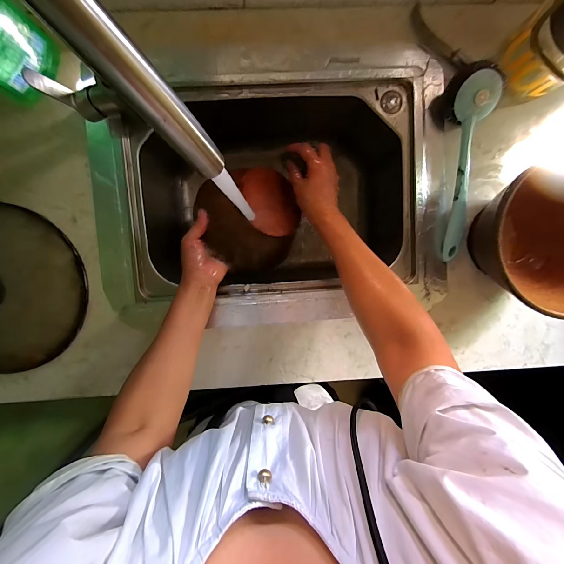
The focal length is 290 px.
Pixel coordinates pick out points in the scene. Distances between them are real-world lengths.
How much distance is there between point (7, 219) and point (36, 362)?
220 millimetres

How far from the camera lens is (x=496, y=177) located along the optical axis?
45.6cm

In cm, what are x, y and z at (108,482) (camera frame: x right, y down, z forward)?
(-13.2, 15.3, 21.8)

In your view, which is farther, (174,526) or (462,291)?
(462,291)

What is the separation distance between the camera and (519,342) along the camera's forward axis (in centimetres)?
48.8

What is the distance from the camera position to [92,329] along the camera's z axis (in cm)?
45.7

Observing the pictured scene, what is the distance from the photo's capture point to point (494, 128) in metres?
0.456

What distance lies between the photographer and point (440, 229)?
0.462 m

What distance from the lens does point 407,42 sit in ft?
1.434

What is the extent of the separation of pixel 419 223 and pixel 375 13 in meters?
0.320

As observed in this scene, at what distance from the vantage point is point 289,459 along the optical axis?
0.814ft

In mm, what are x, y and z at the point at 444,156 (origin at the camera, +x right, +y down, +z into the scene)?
(255, -197, 450)

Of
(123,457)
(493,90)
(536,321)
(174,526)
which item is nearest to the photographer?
(174,526)

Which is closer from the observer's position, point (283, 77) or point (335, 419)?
point (335, 419)

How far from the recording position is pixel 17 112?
1.391 feet

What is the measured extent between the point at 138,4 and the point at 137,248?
0.344 metres

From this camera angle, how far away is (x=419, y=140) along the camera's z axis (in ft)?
1.483

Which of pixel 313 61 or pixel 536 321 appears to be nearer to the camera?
pixel 313 61

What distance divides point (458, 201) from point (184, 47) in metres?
0.470

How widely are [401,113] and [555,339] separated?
0.459m

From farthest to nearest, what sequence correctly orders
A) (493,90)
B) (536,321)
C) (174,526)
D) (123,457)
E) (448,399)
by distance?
(536,321) → (493,90) → (123,457) → (448,399) → (174,526)

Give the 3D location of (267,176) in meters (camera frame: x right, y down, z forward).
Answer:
(-0.022, -0.162, 0.439)

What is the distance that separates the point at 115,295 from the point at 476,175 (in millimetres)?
611
